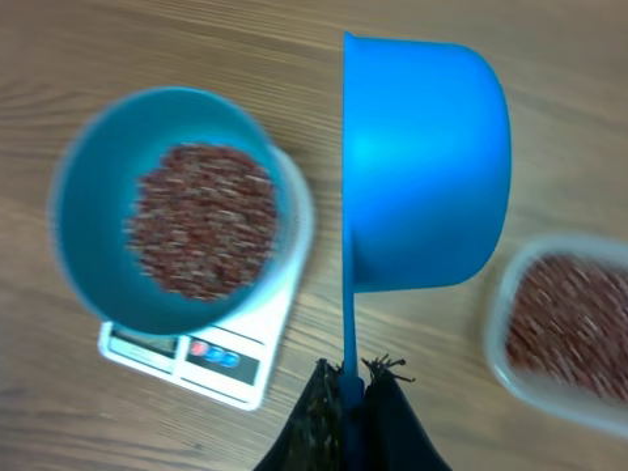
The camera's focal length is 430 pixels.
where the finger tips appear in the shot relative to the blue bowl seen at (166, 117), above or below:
Below.
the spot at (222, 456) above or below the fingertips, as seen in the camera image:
Below.
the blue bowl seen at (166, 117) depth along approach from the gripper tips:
25cm.
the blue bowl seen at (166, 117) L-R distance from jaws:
15cm left.
